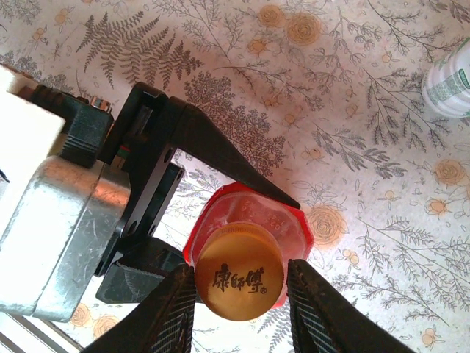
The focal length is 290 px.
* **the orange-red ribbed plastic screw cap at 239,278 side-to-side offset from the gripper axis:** 1 mm left
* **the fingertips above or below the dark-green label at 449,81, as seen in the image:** below
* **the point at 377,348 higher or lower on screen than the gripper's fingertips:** lower
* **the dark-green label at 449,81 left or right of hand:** right
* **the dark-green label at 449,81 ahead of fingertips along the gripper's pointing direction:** 198 mm
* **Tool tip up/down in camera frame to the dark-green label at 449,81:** up
